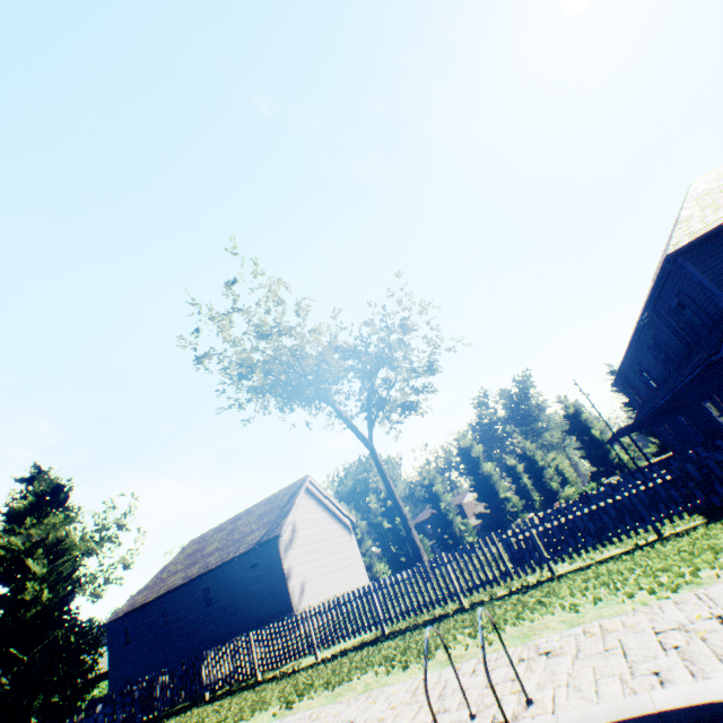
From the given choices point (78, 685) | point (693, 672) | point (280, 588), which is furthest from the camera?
point (280, 588)

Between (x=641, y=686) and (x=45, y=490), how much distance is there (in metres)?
23.7

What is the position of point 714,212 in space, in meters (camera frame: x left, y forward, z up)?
(-12.77, 13.08, 5.37)

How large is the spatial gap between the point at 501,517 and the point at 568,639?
34.6 metres

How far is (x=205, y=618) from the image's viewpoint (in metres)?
26.7

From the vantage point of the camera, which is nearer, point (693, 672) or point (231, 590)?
point (693, 672)

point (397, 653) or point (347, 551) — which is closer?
point (397, 653)

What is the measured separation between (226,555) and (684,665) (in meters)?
30.3

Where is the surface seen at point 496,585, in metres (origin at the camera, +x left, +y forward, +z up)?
(-4.01, 10.73, -6.65)

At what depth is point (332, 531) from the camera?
31.2m

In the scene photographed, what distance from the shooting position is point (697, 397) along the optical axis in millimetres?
17500

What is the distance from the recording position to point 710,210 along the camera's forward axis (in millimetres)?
13484

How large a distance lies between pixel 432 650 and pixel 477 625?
3.74 feet

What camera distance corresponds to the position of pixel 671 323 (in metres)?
15.6

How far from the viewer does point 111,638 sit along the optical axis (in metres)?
30.9

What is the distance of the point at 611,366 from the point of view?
35562 mm

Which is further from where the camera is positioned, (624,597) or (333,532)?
(333,532)

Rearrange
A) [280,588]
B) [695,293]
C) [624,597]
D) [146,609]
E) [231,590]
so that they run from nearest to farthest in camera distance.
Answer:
[624,597]
[695,293]
[280,588]
[231,590]
[146,609]

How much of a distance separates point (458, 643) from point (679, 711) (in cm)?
506

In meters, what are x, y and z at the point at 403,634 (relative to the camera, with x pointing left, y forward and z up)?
(-1.11, 9.51, -7.18)

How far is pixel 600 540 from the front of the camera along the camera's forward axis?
9125mm

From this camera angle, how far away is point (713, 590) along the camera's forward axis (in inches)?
181

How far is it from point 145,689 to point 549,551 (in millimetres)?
16919
